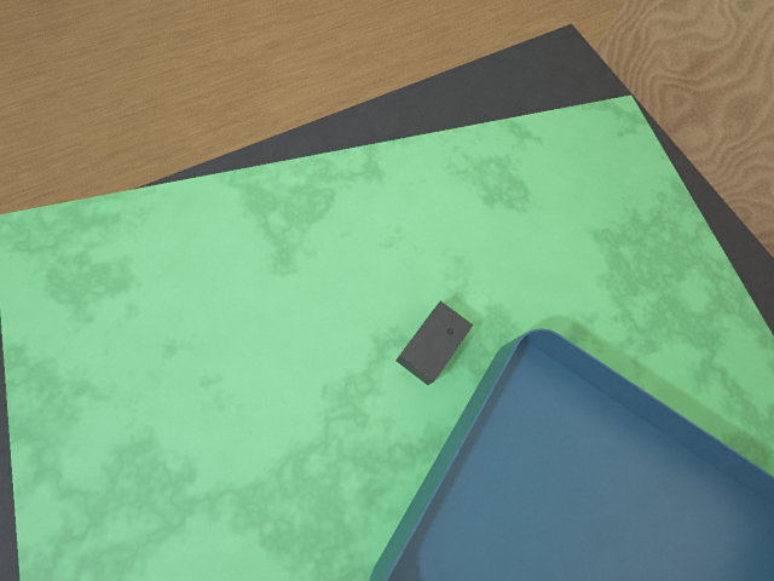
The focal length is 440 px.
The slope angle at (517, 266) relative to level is 0°.
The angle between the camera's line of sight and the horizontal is 69°.
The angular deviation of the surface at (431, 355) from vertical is 90°.
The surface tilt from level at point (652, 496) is 0°.
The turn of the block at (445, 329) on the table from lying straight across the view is 53°.
